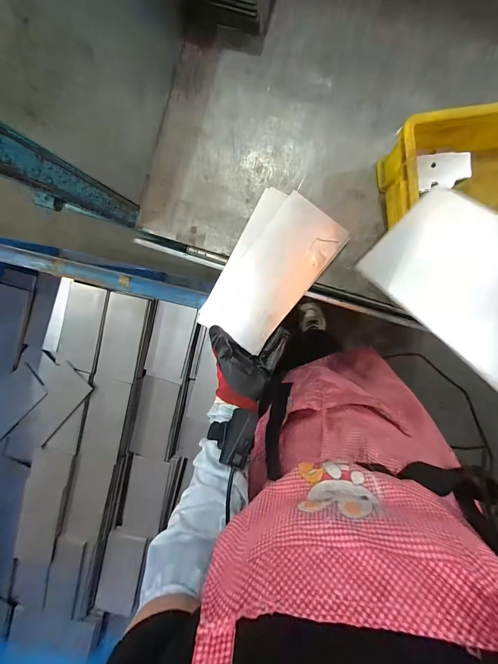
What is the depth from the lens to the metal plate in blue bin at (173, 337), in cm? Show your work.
Edge pixels: (179, 305), (161, 379)
Actual span parallel to the image plane ≈ 23.6 cm
Span in pixels = √((179 - 161)² + (379 - 305)²) = 76 px
Focal length ≈ 300 px
Distance from the camera = focal length · actual span / span in pixels = 300 · 23.6 / 76 = 93.2 cm
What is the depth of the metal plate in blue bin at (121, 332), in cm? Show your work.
Edge pixels: (129, 296), (113, 379)
Actual span parallel to the image plane ≈ 25.6 cm
Span in pixels = √((129 - 113)² + (379 - 296)²) = 85 px
Distance from the camera = focal length · actual span / span in pixels = 300 · 25.6 / 85 = 90.4 cm
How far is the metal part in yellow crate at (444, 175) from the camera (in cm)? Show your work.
Edge pixels: (417, 172), (471, 172)
Actual span parallel to the image plane ≈ 8.2 cm
Span in pixels = 471 - 417 = 54 px
Distance from the camera = focal length · actual span / span in pixels = 300 · 8.2 / 54 = 45.6 cm
